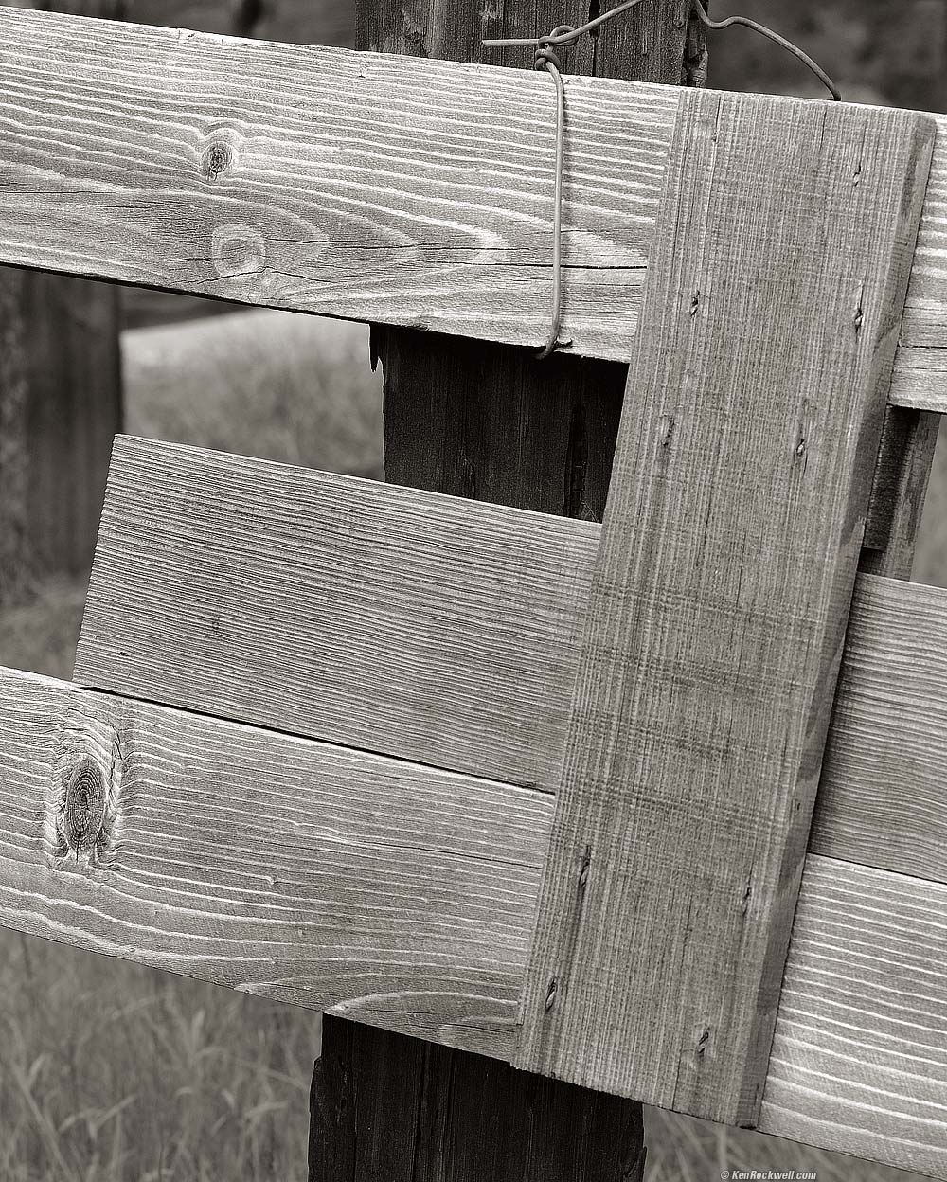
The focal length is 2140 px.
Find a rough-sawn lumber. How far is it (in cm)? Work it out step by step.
Pixel: (723, 595)
Edges: (637, 1091), (808, 113)
Span in pixels = √((808 − 637)² + (1091 − 113)²) = 993 px
Physical span ≈ 58.0 cm
Depth = focal length × physical span ÷ span in pixels = 2140 × 58.0 ÷ 993 = 125.0 cm
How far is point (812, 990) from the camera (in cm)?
123.4
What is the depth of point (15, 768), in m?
1.399
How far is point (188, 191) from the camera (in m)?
1.360
